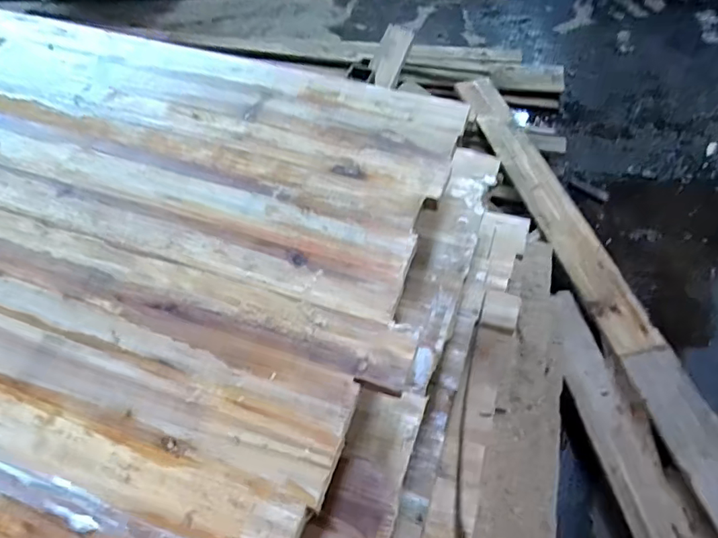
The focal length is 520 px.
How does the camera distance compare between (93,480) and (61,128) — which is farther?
(61,128)

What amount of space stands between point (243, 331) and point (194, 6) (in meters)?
2.61

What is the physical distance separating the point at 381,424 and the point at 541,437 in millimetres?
384

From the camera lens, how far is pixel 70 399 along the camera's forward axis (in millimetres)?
394

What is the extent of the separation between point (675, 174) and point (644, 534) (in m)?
1.13

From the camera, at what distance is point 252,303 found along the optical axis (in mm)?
436

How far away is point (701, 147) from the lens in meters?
1.69

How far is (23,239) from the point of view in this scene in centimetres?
48.5

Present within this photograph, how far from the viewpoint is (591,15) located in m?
2.21

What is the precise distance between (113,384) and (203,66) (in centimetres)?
40.6

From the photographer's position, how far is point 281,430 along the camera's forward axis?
0.37 m

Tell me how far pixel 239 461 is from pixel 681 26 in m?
2.48

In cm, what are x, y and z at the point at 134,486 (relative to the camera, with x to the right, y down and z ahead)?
(-15.4, 15.0, 35.7)

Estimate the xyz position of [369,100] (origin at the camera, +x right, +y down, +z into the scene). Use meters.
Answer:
(0.011, -0.189, 0.581)

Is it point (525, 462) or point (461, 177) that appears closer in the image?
point (461, 177)

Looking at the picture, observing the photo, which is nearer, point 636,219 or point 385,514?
point 385,514

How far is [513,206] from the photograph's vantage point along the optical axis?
1.53 metres

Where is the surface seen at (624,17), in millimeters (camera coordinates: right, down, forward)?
(1117, -1057, 2186)

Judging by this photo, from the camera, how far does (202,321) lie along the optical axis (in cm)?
42.8

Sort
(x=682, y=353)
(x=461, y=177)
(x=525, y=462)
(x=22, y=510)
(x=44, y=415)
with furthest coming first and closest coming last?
(x=682, y=353) > (x=525, y=462) > (x=461, y=177) > (x=44, y=415) > (x=22, y=510)

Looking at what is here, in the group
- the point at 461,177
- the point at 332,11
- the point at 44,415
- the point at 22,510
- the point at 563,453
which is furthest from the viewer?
the point at 332,11

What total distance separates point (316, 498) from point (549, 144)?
1521mm

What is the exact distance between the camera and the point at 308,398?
387mm
